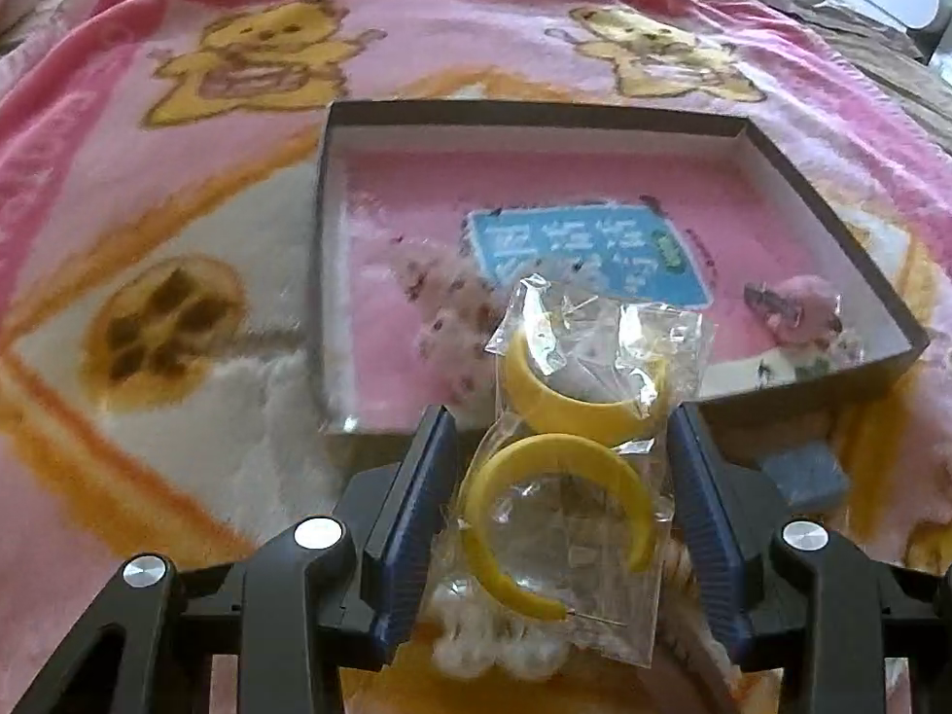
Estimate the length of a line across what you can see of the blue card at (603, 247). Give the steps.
Physical span ≈ 12.9 cm
Edge pixels: (469, 233), (693, 258)
Span in the image = √((693 - 469)² + (258 - 233)²) = 225 px
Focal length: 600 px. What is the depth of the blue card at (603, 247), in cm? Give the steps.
Distance = focal length · physical span / span in the image = 600 · 12.9 / 225 = 34.4 cm
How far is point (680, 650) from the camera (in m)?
0.16
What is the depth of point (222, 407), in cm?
22.4
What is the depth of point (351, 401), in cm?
23.6
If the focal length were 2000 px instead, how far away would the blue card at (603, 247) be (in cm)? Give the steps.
Distance = focal length · physical span / span in the image = 2000 · 12.9 / 225 = 114.7 cm
